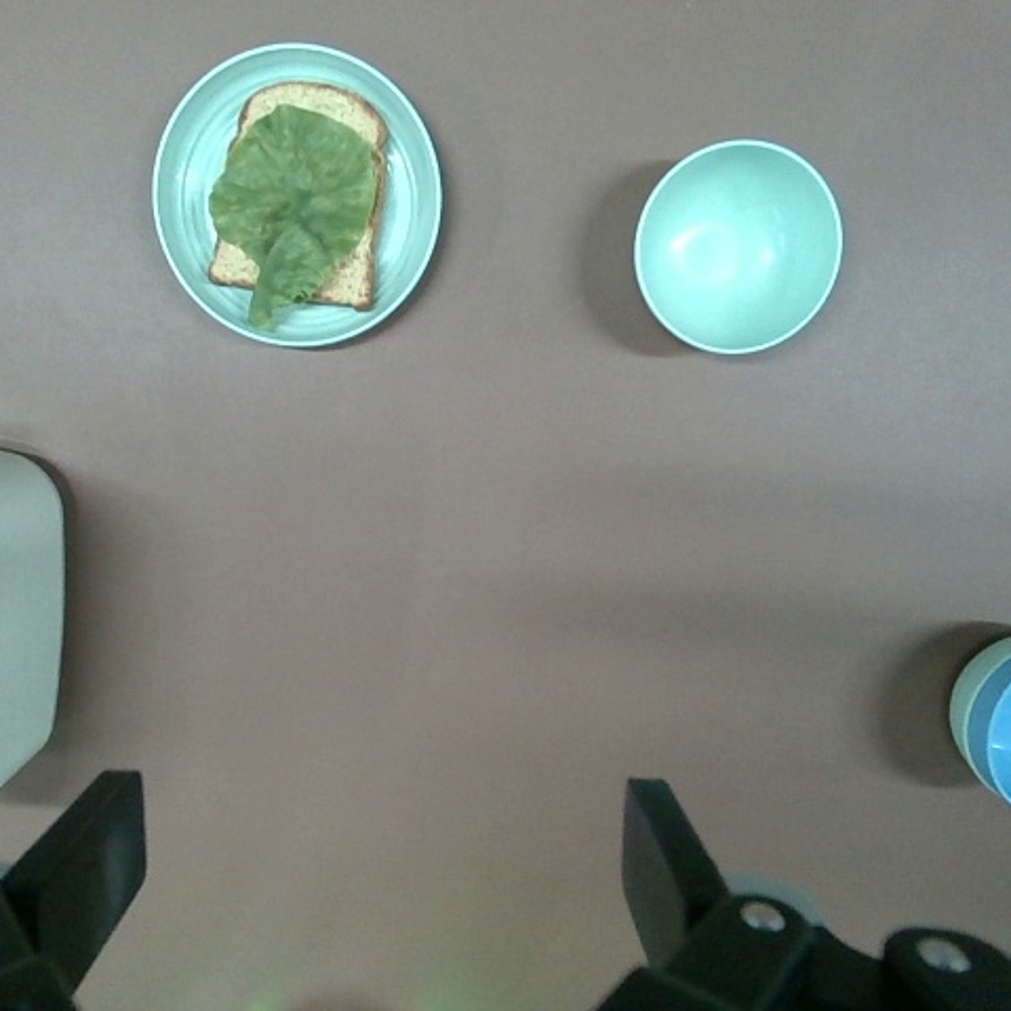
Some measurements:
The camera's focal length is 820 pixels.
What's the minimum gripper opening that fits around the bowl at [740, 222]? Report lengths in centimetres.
13.4

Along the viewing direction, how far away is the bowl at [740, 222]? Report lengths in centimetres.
56.6

